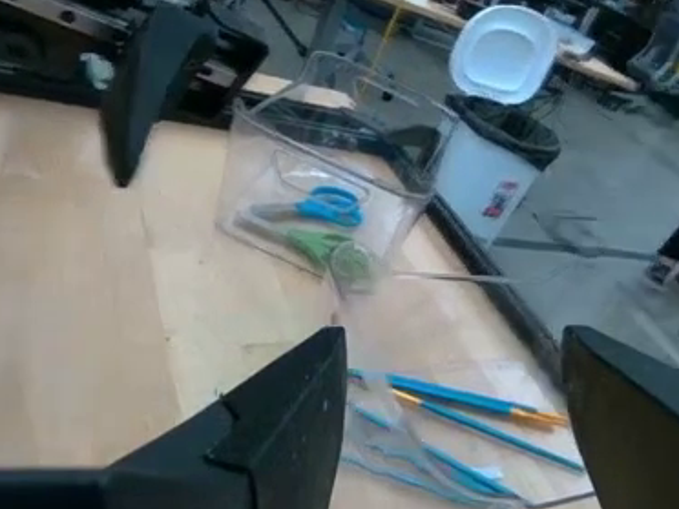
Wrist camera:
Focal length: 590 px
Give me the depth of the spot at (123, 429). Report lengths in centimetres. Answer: 32.9 cm
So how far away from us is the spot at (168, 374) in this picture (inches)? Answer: 14.5 in
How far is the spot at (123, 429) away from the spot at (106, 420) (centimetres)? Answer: 1.0 cm
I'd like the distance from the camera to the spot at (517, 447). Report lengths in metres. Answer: 0.410 m
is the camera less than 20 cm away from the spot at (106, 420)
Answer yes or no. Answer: no
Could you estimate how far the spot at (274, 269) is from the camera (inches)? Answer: 19.2 in
